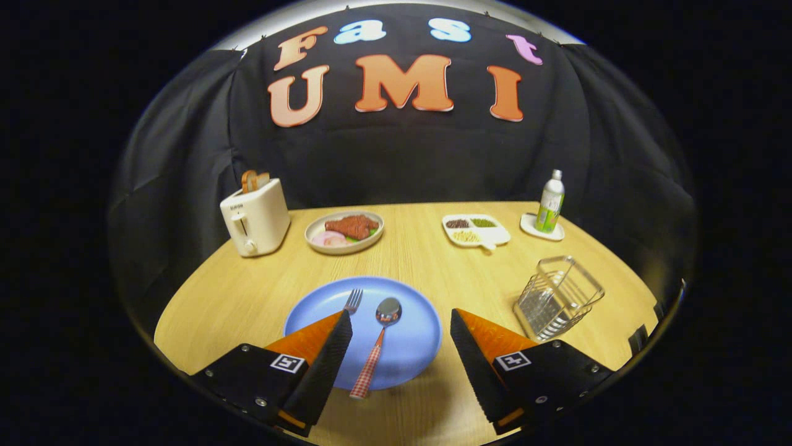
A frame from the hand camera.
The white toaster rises 0.16 m from the table.
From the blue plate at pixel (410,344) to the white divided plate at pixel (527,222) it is 0.49 m.
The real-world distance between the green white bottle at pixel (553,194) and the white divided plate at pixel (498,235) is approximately 0.19 m.
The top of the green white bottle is 0.17 m above the table.
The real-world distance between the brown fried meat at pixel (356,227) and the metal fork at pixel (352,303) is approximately 0.24 m.
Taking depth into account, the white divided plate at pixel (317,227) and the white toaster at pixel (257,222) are 0.16 m apart.
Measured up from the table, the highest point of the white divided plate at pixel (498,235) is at 0.02 m.
